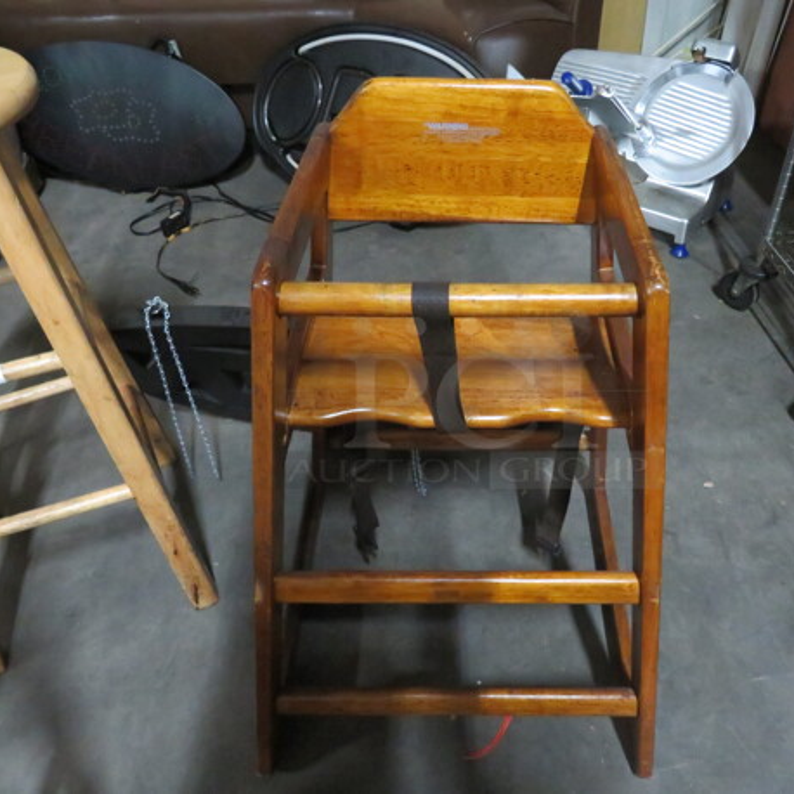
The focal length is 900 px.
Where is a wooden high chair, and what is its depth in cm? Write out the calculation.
Location: (460, 375)
Edges: (455, 84), (470, 713)
Size in the image = sqrt((470 - 455)^2 + (713 - 84)^2) = 629 px
Real size: about 74.3 cm
Depth = focal length * real size / size in the image = 900 * 74.3 / 629 = 106.3 cm
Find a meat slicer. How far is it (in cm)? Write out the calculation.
Location: (668, 125)
Edges: (619, 52), (723, 210)
Size in the image = sqrt((723 - 619)^2 + (210 - 52)^2) = 189 px
Real size: about 39.5 cm
Depth = focal length * real size / size in the image = 900 * 39.5 / 189 = 188.1 cm
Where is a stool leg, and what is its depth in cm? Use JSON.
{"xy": [77, 351], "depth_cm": 101.0}
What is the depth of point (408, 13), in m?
2.073
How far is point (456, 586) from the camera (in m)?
1.044
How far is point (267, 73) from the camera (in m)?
2.097
